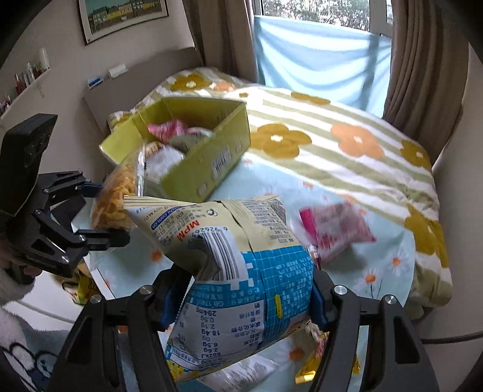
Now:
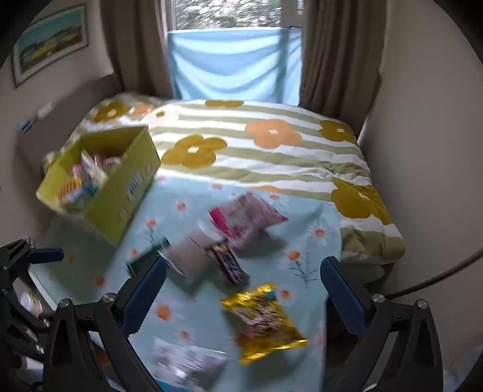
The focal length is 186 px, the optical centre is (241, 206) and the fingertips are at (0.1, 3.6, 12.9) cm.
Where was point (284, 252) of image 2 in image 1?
[363, 274]
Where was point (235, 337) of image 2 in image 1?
[291, 349]
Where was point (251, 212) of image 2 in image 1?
[347, 224]
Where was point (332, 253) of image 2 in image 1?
[403, 285]
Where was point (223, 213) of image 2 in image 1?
[314, 216]
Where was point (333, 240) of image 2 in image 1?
[406, 273]
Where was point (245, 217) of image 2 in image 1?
[338, 228]
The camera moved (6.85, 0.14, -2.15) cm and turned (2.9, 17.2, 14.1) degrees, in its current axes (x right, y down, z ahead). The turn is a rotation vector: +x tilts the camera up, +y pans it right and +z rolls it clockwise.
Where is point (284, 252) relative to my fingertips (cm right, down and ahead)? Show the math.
Match in image 1: (363, 274)
Lens distortion: too large to triangulate
Depth by eye ~ 31.4 cm
Right of the camera ~ 7.6 cm
Down from the camera ~ 8.2 cm
From the fingertips = (right, down, depth) - fingertips = (7.6, 8.2, 31.4) - (0.1, 3.6, 12.9) = (7.5, 4.6, 18.5) cm
Between the fingers? no
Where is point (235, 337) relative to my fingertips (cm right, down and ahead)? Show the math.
Match in image 1: (291, 349)
Lens distortion: too large to triangulate
Depth by eye ~ 22.8 cm
Right of the camera ~ -0.9 cm
Down from the camera ~ 19.7 cm
From the fingertips = (right, down, depth) - fingertips = (-0.9, 19.7, 22.8) - (0.1, 3.6, 12.9) = (-1.0, 16.1, 9.9) cm
Between the fingers? no
